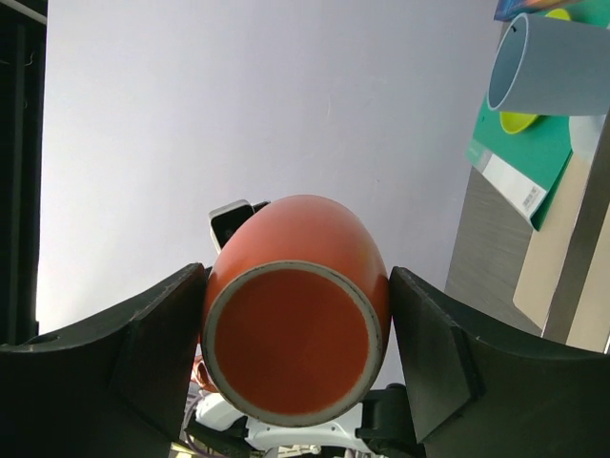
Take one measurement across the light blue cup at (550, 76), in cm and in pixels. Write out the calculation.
Actual span ≈ 7.3 cm
Opposite edges: (547, 115), (555, 20)
Apparent span = √((555 - 547)² + (115 - 20)²) = 95 px
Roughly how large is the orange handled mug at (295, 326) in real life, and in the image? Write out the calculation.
Actual span ≈ 7.8 cm
Opposite edges: (295, 196), (295, 426)
Apparent span = 426 - 196 = 230 px
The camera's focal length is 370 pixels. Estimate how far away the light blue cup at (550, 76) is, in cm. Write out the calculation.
Distance from the camera = focal length × actual span / apparent span = 370 × 7.3 / 95 = 28.4 cm
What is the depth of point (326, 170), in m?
0.771
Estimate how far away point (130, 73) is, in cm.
78.9
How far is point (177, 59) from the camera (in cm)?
77.2
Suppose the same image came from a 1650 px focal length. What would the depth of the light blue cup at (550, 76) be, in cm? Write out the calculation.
Distance from the camera = focal length × actual span / apparent span = 1650 × 7.3 / 95 = 126.8 cm
